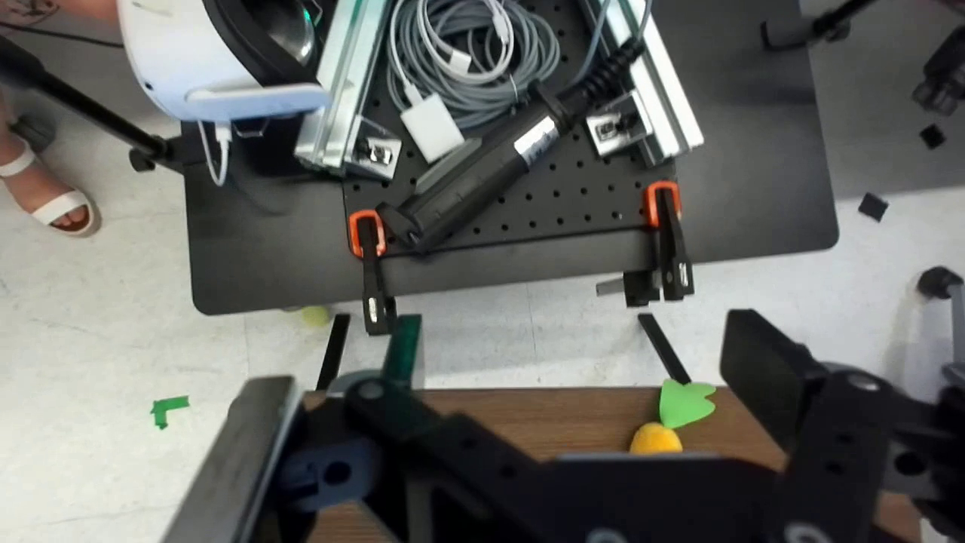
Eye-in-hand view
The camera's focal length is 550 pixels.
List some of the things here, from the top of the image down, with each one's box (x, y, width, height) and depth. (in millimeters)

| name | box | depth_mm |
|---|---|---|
| coiled gray cable | [388, 0, 172, 130] | 507 |
| white VR headset | [118, 0, 213, 123] | 364 |
| black perforated board | [343, 2, 332, 248] | 519 |
| black handheld tool | [376, 41, 269, 212] | 471 |
| white power adapter | [400, 94, 64, 69] | 489 |
| white sandal | [0, 141, 100, 97] | 1115 |
| orange black clamp | [644, 180, 50, 120] | 508 |
| black handheld tool | [596, 180, 99, 127] | 504 |
| orange black clamp | [348, 210, 49, 126] | 492 |
| green tape | [150, 395, 39, 35] | 1200 |

